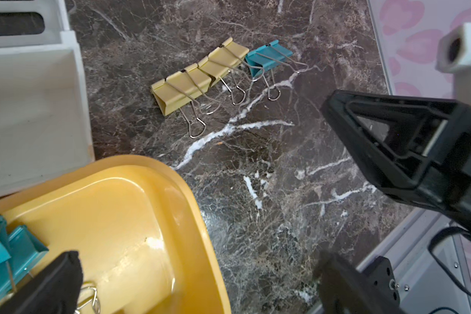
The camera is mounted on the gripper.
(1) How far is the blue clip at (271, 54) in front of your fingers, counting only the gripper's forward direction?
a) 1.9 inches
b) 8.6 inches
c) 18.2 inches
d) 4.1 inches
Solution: b) 8.6 inches
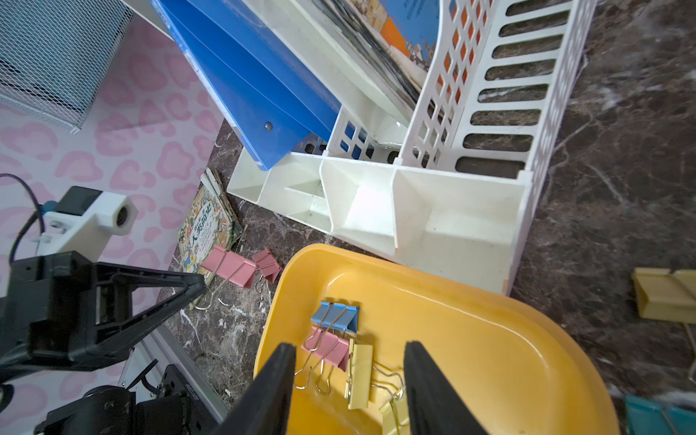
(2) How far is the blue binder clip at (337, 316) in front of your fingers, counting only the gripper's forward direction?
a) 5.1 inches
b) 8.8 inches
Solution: a) 5.1 inches
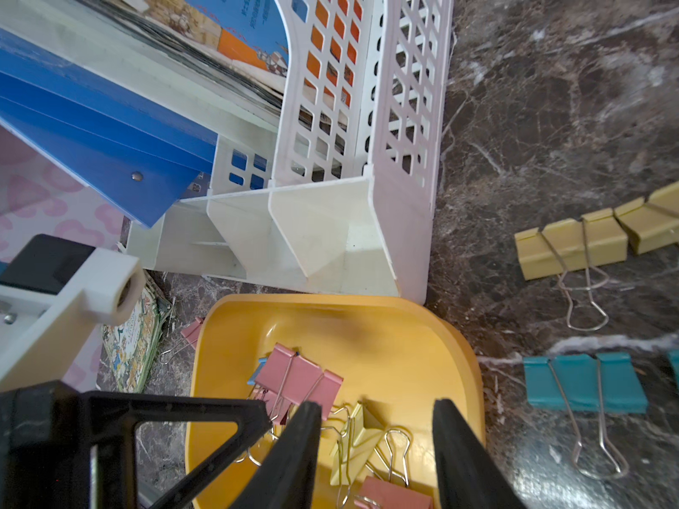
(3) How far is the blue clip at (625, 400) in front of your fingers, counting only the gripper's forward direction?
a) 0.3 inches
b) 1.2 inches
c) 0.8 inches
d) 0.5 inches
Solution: b) 1.2 inches
